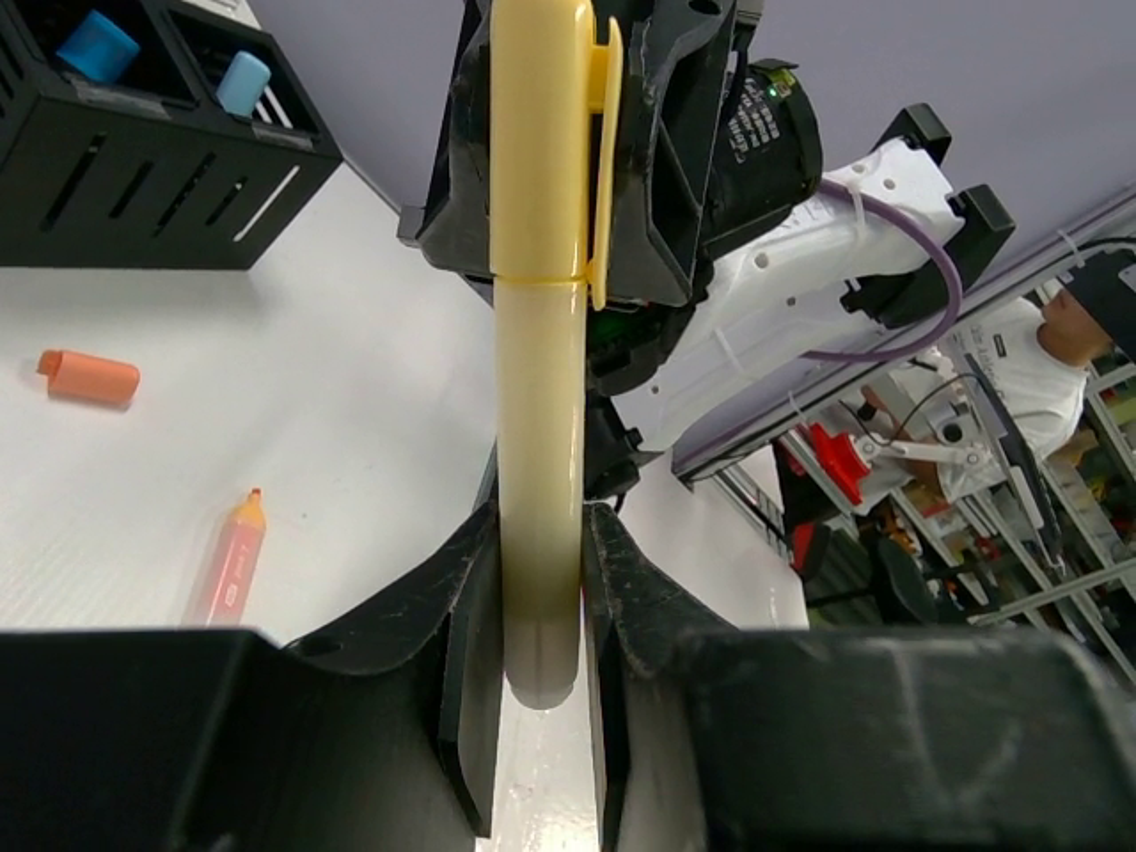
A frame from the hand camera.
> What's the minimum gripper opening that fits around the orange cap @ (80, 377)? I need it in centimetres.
Close to 2.5 cm.
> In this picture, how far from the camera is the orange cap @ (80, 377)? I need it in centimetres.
About 37.2 cm.
